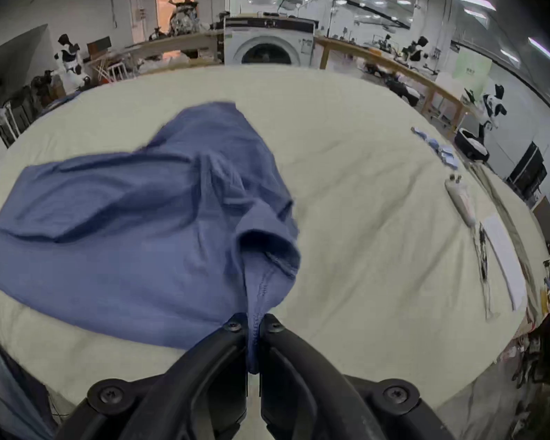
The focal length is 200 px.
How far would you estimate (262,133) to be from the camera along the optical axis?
1.073ft

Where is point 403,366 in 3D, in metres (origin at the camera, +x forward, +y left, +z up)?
(0.131, -0.131, -0.138)

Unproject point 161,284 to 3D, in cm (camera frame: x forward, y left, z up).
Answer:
(13.4, 8.9, -5.1)

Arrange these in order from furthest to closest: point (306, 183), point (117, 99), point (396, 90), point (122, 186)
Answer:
point (396, 90) > point (117, 99) > point (306, 183) > point (122, 186)

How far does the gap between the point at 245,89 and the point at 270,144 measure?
11.57 inches

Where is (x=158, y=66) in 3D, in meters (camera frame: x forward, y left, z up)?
(1.313, 1.067, 1.529)

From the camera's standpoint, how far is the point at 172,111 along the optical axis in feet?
1.207

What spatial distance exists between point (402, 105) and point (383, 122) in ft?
1.275

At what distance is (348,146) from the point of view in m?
0.334

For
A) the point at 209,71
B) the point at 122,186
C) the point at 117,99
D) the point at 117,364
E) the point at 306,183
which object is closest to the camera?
the point at 117,364

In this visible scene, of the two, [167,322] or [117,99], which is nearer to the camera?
[167,322]

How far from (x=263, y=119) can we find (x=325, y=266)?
1.003ft

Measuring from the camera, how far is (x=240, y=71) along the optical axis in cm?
61.9

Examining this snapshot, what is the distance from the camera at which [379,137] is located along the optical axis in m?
0.382

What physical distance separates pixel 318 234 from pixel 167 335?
6.89 inches

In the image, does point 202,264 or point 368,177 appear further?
point 368,177

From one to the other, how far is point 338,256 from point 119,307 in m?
0.213

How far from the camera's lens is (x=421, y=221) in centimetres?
24.6

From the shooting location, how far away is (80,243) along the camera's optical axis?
137mm

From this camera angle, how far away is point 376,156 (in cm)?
33.1

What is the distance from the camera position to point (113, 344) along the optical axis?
11.2 centimetres

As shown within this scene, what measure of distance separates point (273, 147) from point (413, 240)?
9.70 inches

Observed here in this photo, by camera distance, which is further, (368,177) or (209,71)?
(209,71)
